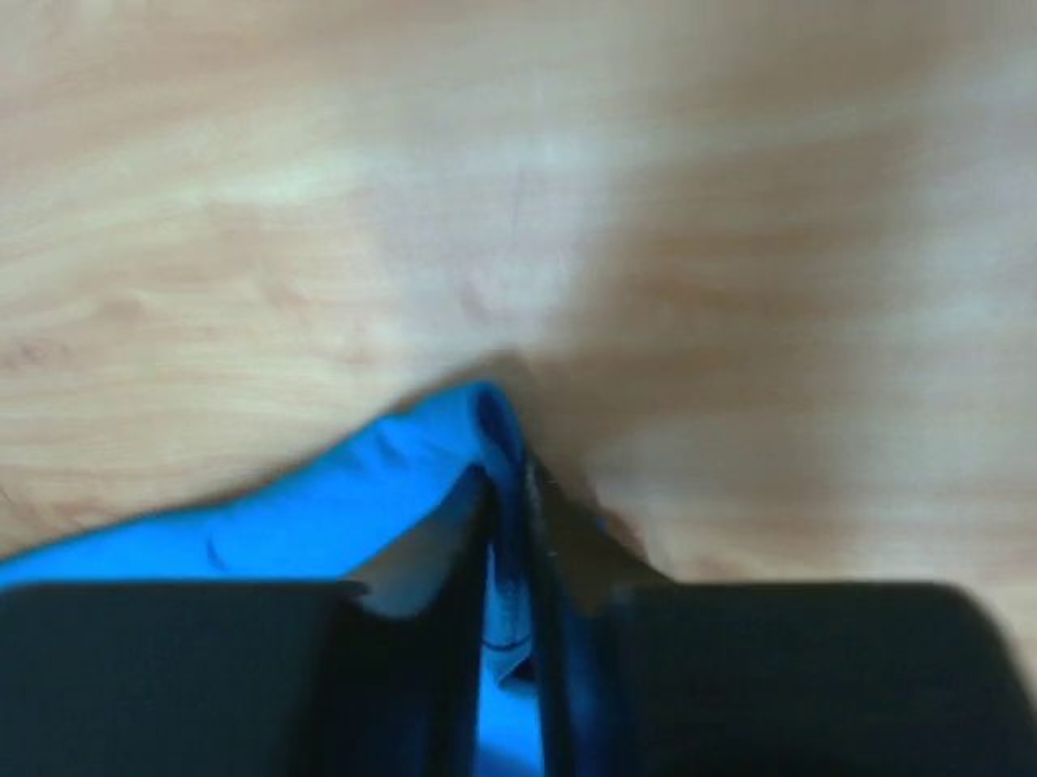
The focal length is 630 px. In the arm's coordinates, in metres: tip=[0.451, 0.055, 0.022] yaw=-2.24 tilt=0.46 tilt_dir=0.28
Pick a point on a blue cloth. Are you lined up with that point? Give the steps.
Blue cloth: pixel (315, 525)
Spot straight below the gripper: (511, 464)
Gap right in the image ≈ -0.060 m
Gap up in the image ≈ -0.039 m
Image right, in the arm's axes = (cos(yaw), sin(yaw)) = (cos(-2.24), sin(-2.24)) = (-0.620, -0.784)
Image up, in the arm's axes = (-sin(yaw), cos(yaw)) = (0.784, -0.620)
Move = gap right * image right + gap up * image up = -0.060 * (-0.620, -0.784) + (-0.039) * (0.784, -0.620) = (0.007, 0.071) m
Target = tip + move = (0.451, 0.055) + (0.007, 0.071) = (0.458, 0.126) m
Length of the move = sqrt(0.007^2 + 0.071^2) = 0.071 m
Lined up (within 0.02 m)? 0.071 >= 0.02, so no
